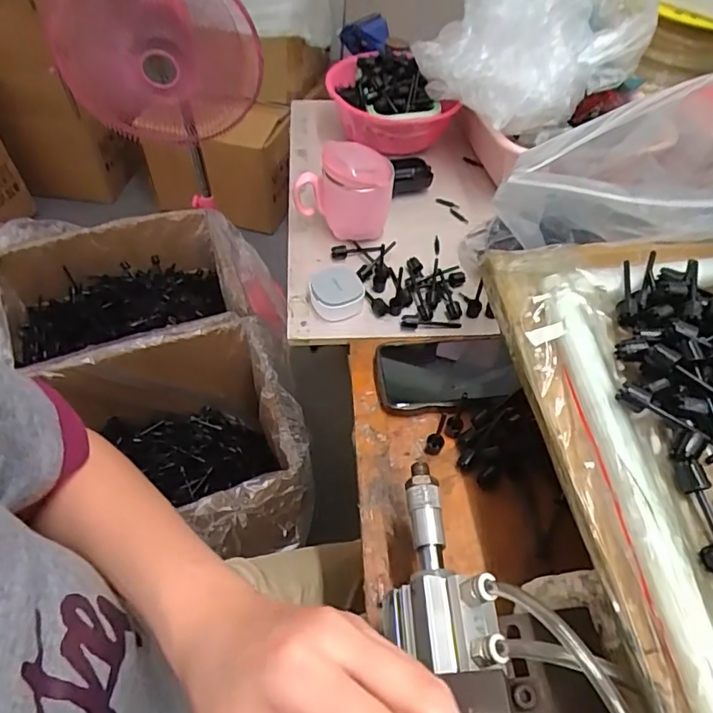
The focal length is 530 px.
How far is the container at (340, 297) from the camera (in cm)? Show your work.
Edges: (308, 293), (365, 293)
Actual size ≈ 6.0 cm
Size in pixels = 365 − 308 = 57 px
Distance from the camera = focal length × actual size / size in pixels = 530 × 6.0 / 57 = 55.8 cm
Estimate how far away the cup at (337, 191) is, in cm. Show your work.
Edges: (292, 191), (393, 191)
Actual size ≈ 11.5 cm
Size in pixels = 393 − 292 = 101 px
Distance from the camera = focal length × actual size / size in pixels = 530 × 11.5 / 101 = 60.3 cm
